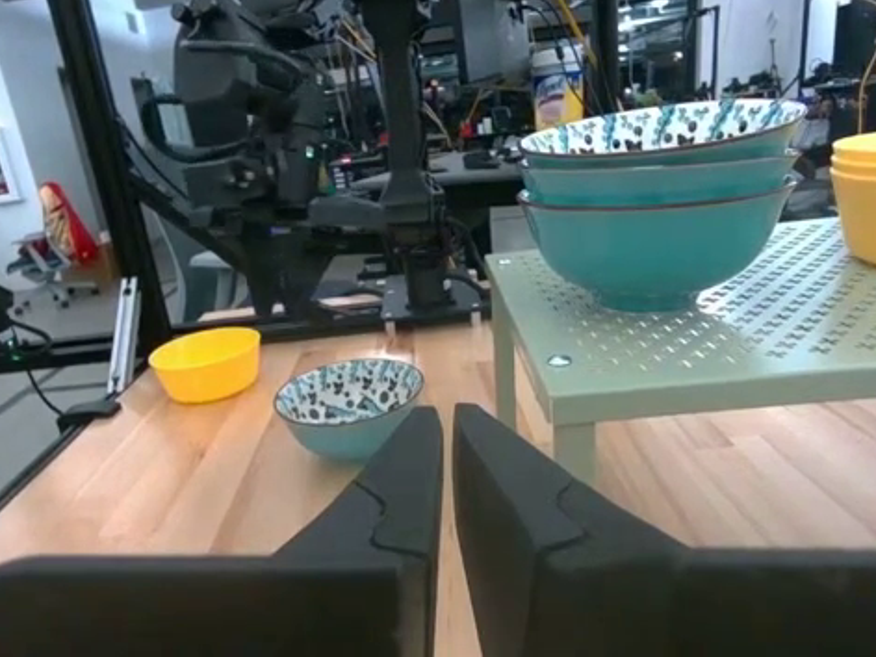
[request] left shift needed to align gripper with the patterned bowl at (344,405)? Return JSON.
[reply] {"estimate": true}
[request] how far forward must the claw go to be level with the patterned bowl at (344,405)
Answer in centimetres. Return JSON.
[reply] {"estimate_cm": 36.9}
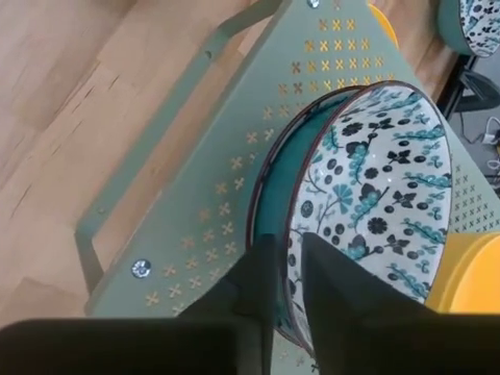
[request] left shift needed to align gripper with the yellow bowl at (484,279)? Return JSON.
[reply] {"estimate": false}
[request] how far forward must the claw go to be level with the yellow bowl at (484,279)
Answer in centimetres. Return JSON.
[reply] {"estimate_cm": 9.4}
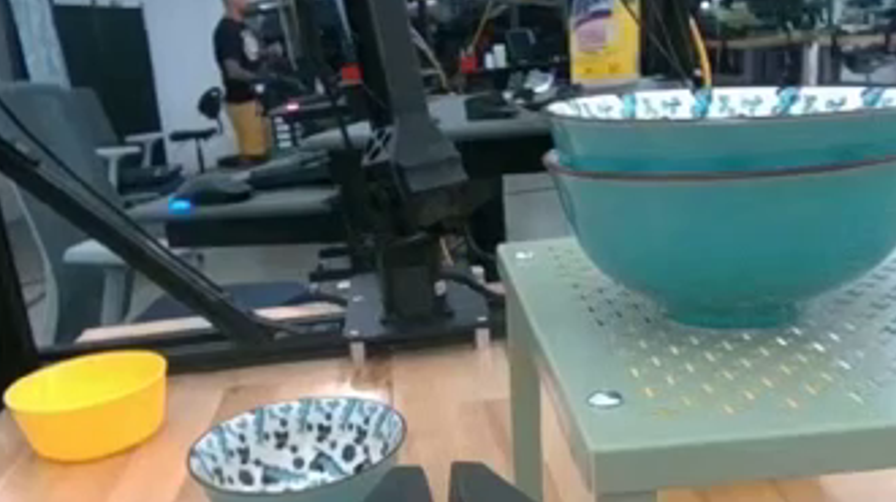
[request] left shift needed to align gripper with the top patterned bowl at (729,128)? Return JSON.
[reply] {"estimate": false}
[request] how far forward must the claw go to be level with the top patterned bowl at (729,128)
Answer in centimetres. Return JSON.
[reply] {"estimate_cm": 13.7}
